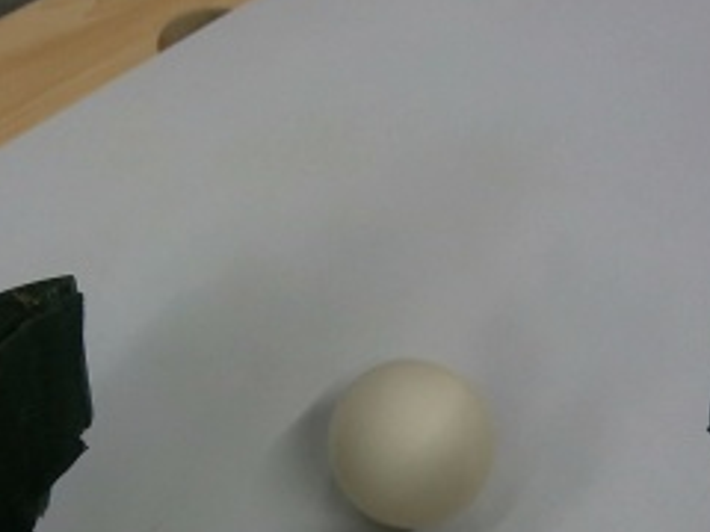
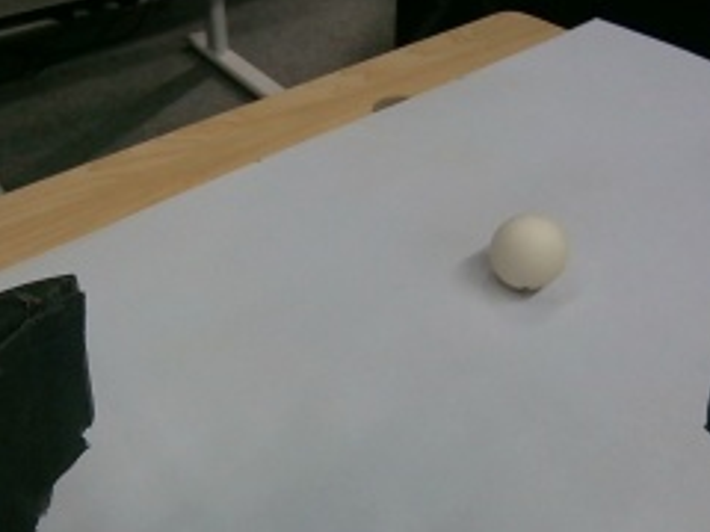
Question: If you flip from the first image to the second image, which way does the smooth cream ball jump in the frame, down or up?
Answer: up

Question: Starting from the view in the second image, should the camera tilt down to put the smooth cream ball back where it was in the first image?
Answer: no

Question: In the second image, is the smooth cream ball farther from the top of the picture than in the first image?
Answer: no

